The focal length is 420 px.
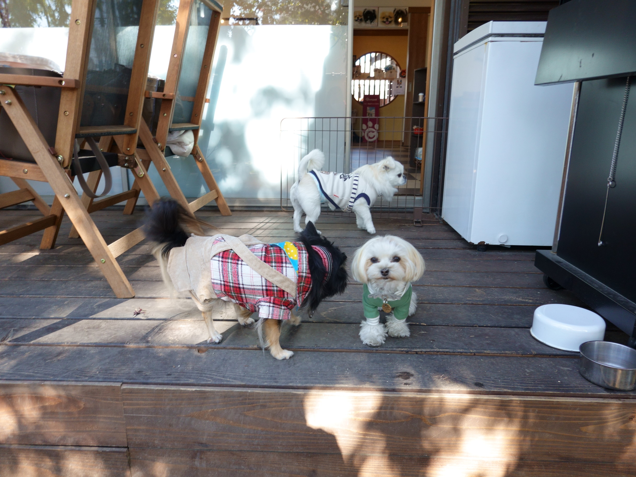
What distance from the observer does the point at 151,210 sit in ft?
4.83

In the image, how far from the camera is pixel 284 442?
4.26ft

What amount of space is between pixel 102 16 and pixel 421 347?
1940 mm

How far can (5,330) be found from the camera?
1.58 metres

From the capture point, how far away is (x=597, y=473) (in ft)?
4.14

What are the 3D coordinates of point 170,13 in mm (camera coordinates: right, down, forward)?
(-1245, -1897, 3536)

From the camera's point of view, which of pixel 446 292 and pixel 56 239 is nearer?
pixel 446 292

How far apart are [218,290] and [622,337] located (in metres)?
1.48

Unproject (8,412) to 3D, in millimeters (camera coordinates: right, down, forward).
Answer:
(-978, 549, 1317)

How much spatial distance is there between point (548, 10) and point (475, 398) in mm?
3208

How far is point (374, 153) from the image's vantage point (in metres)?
6.13

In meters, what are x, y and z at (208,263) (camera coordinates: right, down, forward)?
(-0.37, 0.08, 1.40)

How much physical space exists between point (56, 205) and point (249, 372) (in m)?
1.85

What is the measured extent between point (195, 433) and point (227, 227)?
6.31 ft

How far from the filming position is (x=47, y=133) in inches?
75.7

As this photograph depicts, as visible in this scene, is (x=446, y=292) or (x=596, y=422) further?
(x=446, y=292)

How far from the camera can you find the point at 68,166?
73.8 inches

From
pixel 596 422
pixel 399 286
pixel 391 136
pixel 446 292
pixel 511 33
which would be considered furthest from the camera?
pixel 391 136

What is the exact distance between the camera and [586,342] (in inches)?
55.1

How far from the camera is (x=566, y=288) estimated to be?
184 cm

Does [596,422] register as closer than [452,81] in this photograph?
Yes

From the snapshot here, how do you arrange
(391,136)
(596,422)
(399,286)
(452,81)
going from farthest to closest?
1. (391,136)
2. (452,81)
3. (399,286)
4. (596,422)

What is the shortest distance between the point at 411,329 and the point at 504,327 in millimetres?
357
